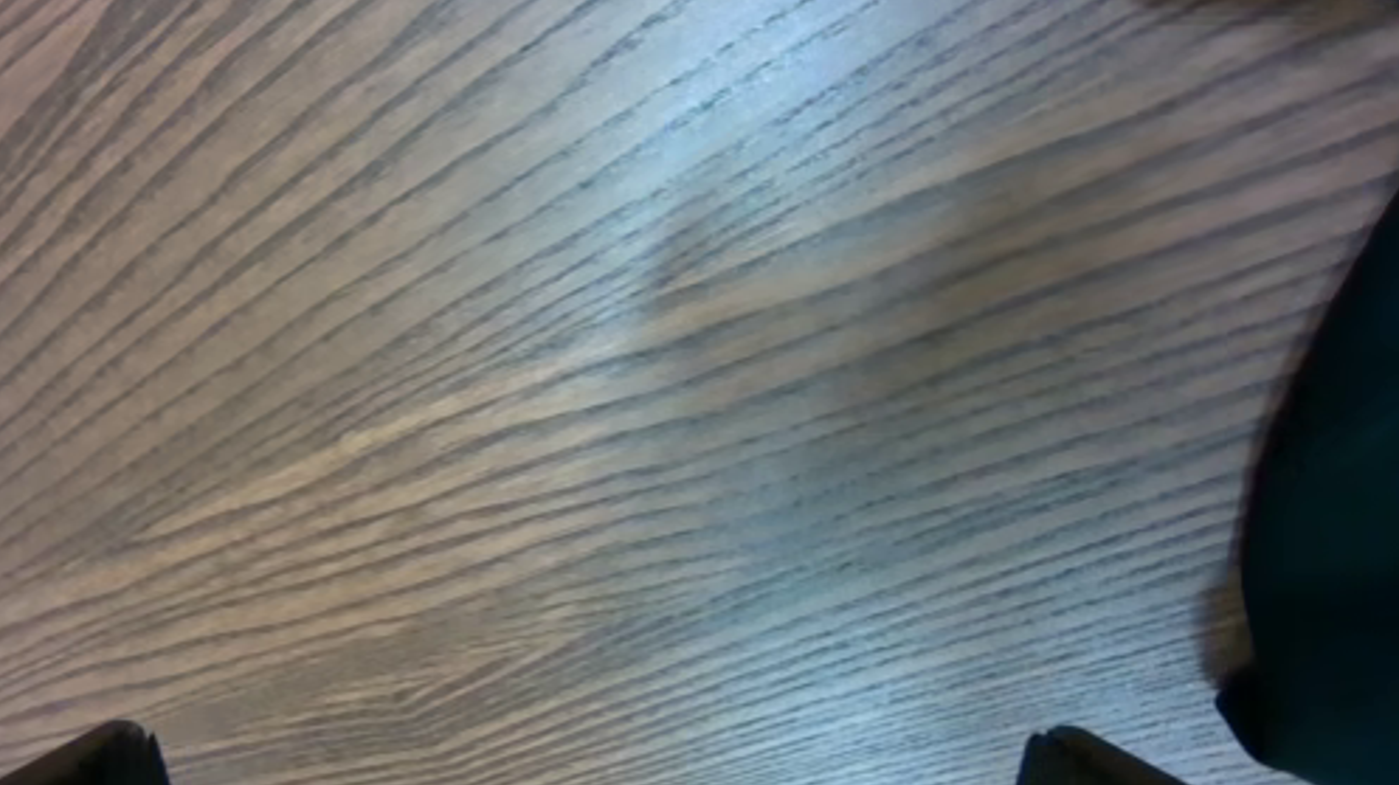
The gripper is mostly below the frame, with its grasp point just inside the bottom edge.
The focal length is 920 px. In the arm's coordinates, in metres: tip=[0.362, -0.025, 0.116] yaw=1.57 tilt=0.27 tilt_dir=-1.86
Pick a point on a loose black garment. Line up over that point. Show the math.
Loose black garment: at (1386, 502)
Spot straight below the gripper: (733, 408)
Error right in the image ~ 0.124 m
Error up in the image ~ -0.004 m
Image right, in the arm's axes = (cos(yaw), sin(yaw)) = (cos(1.57), sin(1.57)) = (0.001, 1.000)
Image up, in the arm's axes = (-sin(yaw), cos(yaw)) = (-1.000, 0.001)
Move = error right * image right + error up * image up = 0.124 * (0.001, 1.000) + (-0.004) * (-1.000, 0.001) = (0.004, 0.124) m
Target = tip + move = (0.362, -0.025) + (0.004, 0.124) = (0.366, 0.099) m
Length of the move = sqrt(0.004**2 + 0.124**2) = 0.124 m
Lined up to begin with (within 0.02 m)? 0.124 >= 0.02, so no
